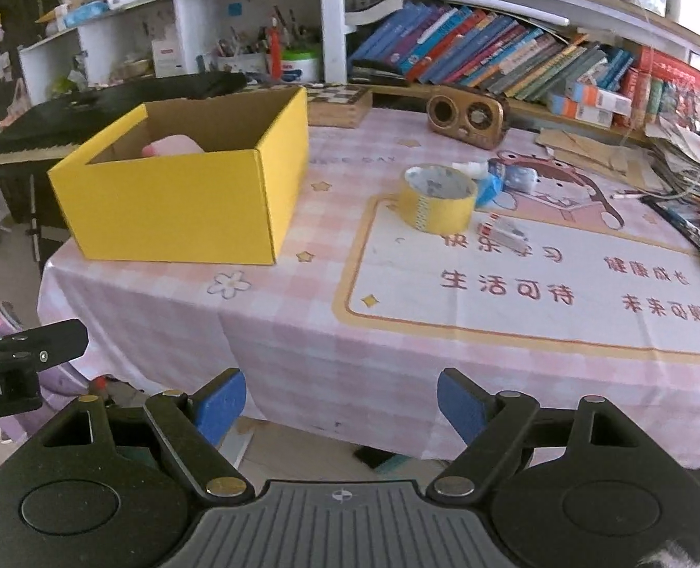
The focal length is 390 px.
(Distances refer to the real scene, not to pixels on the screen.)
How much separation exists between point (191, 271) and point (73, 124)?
756mm

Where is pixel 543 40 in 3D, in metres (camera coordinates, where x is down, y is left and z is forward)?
(-0.511, -0.410, 0.623)

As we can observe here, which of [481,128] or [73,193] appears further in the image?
[481,128]

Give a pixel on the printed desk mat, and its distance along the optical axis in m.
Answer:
(536,280), 0.350 m

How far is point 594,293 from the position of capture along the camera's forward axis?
13.22 inches

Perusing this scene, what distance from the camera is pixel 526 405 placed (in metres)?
0.084

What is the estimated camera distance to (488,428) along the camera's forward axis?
75mm

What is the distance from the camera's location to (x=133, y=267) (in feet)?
1.191

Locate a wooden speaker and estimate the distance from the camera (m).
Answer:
(468,115), 0.567 m

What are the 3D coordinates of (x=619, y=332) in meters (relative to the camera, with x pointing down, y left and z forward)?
(0.046, -0.252, 0.296)

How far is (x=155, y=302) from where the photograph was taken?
341 millimetres

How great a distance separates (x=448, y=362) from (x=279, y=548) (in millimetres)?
261

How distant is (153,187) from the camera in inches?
12.08

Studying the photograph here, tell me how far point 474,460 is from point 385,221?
37.0cm

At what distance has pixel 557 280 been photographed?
13.76 inches

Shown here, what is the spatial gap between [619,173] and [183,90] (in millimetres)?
909

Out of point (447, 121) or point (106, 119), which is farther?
point (106, 119)

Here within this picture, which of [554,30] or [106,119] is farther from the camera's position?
[106,119]

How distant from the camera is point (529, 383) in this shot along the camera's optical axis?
28.0cm
